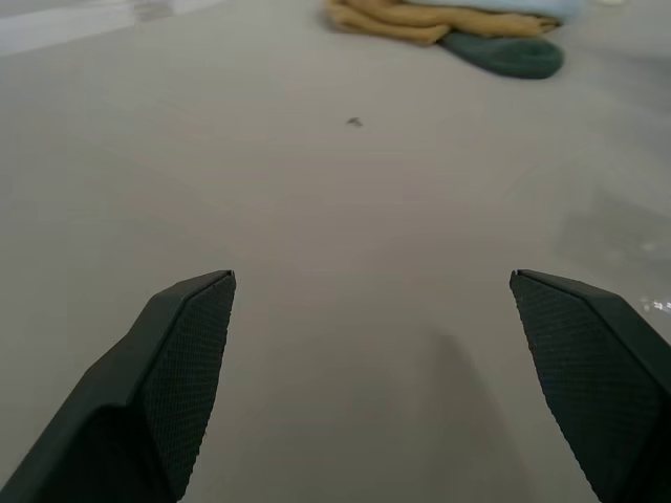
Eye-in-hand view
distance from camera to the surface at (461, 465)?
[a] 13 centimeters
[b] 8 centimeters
[b]
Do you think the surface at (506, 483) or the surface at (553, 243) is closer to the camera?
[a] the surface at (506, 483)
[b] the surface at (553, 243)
[a]
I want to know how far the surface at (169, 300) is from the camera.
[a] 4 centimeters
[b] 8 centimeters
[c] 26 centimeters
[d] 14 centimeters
[b]
